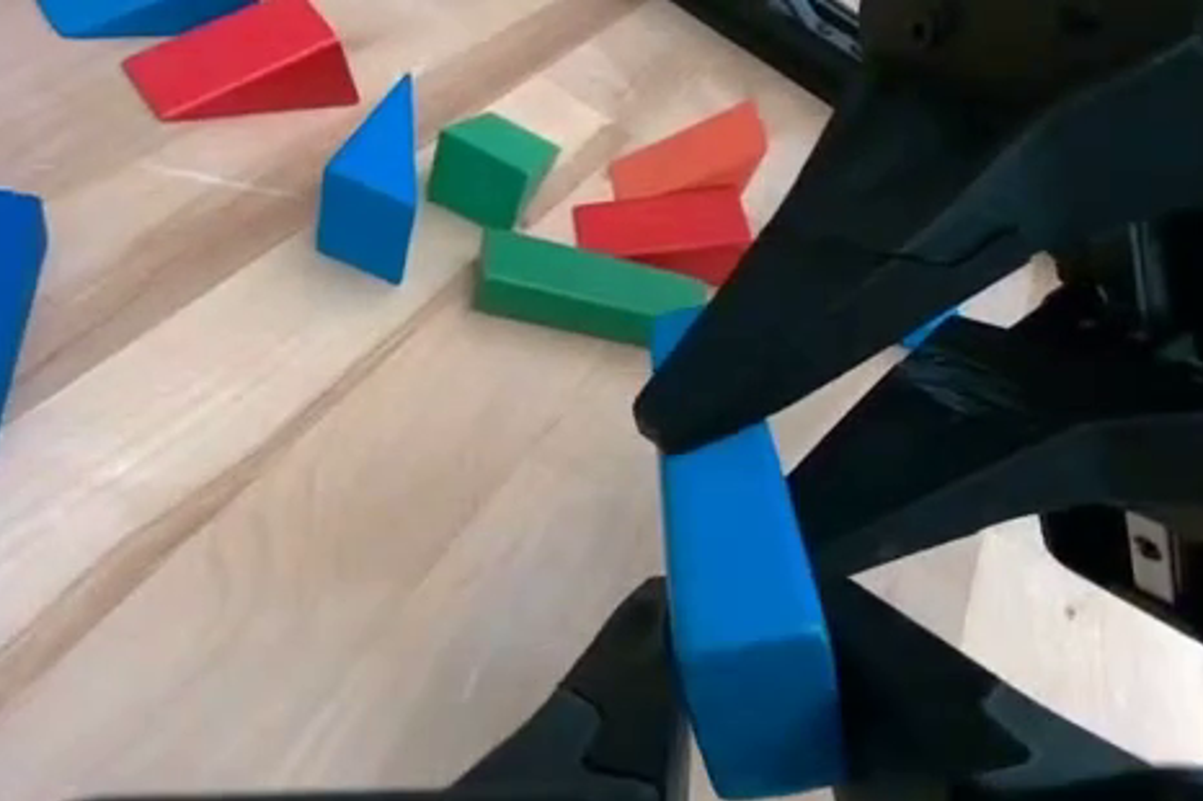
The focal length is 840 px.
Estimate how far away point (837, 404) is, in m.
0.29
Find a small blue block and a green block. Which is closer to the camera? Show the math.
Small blue block: at (365, 215), depth ≈ 23.1 cm
Green block: at (491, 164), depth ≈ 26.3 cm
Compare the depths: 23.1 < 26.3
Answer: small blue block
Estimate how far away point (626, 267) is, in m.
0.27
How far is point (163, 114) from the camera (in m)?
0.25
